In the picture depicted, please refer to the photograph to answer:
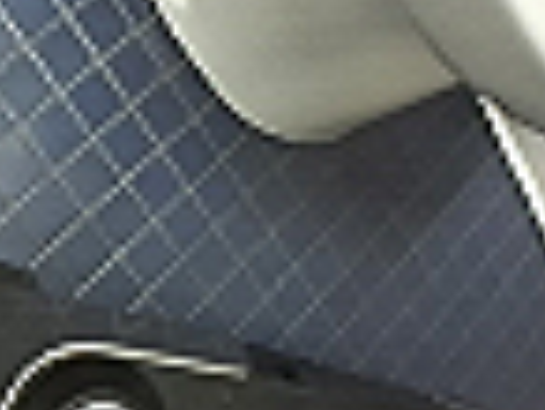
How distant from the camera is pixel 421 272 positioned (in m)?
0.913

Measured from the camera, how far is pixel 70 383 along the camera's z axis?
0.332 m

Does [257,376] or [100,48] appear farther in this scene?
[100,48]

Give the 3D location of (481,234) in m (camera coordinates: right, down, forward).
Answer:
(0.281, 0.045, 0.986)

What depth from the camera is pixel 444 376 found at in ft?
3.050

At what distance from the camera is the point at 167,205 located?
2.281 ft

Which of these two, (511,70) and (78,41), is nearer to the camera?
(511,70)

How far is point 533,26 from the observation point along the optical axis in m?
0.375

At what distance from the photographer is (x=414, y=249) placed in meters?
0.907

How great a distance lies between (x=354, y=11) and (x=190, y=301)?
1.060 ft

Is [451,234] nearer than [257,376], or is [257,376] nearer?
[257,376]

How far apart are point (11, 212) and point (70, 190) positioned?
6.4 cm

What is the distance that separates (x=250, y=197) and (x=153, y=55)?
7.32 inches

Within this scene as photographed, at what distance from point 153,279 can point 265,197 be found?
0.549ft

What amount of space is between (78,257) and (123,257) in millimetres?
48

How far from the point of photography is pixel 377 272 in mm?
868

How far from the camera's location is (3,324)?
0.366m

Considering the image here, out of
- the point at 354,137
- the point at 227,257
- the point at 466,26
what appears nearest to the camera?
the point at 466,26

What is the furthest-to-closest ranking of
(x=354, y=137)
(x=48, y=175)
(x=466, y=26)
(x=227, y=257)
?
(x=354, y=137)
(x=227, y=257)
(x=48, y=175)
(x=466, y=26)

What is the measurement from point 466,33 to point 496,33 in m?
0.022

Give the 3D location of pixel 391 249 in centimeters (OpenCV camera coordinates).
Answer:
(14.7, 5.9, 88.3)

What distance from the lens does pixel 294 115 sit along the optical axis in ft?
2.393

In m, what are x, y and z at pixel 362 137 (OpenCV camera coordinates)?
(0.105, -0.079, 0.862)
